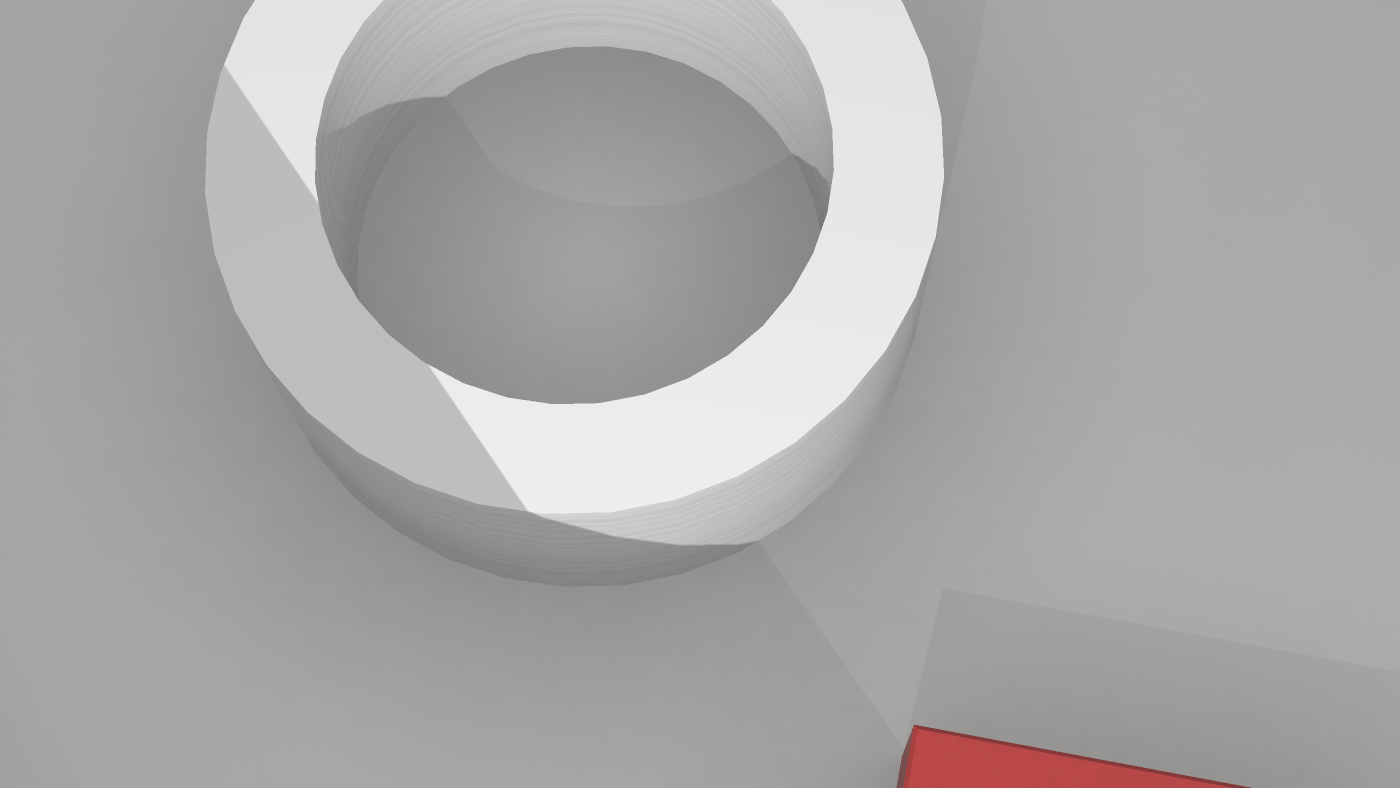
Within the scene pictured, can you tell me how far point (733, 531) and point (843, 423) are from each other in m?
0.027

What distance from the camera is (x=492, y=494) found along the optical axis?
0.393 metres

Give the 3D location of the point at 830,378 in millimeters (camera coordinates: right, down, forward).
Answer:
(19, -2, 397)

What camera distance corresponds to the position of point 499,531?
407 mm

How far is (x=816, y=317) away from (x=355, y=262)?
89 millimetres

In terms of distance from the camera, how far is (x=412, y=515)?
41.9cm

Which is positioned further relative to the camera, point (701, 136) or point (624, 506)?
point (701, 136)

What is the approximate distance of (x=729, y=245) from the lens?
45.4cm

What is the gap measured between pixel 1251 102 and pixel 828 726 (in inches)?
4.95

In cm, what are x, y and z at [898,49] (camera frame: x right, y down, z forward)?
(2.9, -5.1, 41.1)

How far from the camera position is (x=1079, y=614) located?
43.6 cm

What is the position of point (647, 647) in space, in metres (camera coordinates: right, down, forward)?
(-0.008, 0.040, 0.435)

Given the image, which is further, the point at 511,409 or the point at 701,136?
the point at 701,136

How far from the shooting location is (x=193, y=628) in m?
0.437

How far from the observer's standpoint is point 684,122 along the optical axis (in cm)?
46.0

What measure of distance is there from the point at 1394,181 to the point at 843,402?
116mm

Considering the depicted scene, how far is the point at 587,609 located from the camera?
1.433 ft

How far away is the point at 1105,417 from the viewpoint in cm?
44.5

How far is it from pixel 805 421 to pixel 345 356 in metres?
0.066

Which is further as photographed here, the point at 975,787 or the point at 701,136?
the point at 701,136

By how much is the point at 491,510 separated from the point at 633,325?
0.064 m
